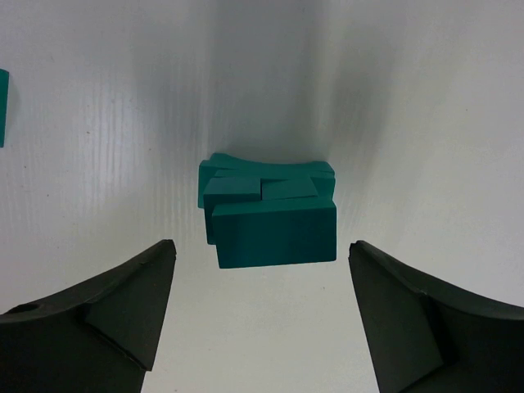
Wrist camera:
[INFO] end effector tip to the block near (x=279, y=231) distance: 2.1 cm
